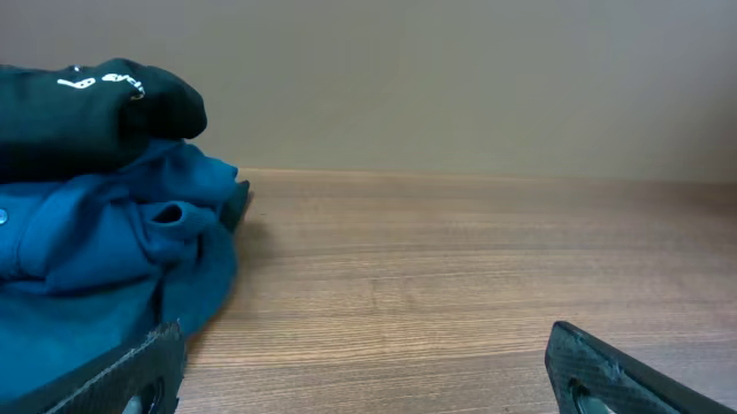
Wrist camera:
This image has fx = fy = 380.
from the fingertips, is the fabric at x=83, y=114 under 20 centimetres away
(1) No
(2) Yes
1
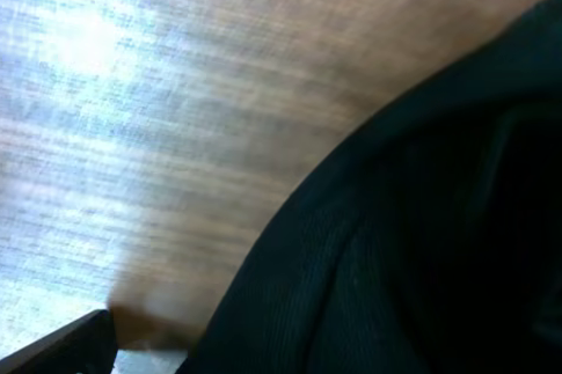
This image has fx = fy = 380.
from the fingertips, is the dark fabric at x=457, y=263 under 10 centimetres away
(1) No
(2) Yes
2
